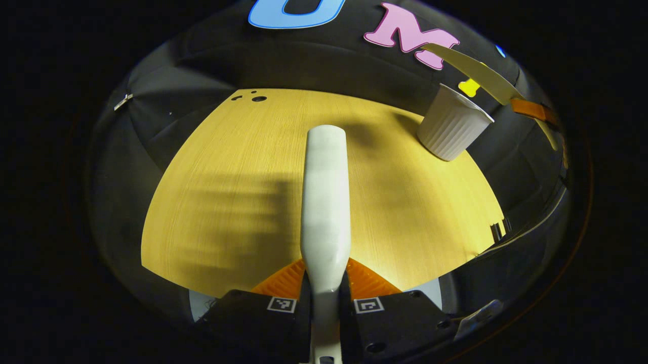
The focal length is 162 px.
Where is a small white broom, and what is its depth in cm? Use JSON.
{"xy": [326, 197], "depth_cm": 11.5}
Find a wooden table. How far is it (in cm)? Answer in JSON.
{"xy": [227, 151], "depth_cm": 28.1}
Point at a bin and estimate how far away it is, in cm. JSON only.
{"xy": [452, 130], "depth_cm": 33.2}
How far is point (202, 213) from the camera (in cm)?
20.1
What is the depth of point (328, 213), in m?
0.111
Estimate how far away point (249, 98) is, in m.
0.419
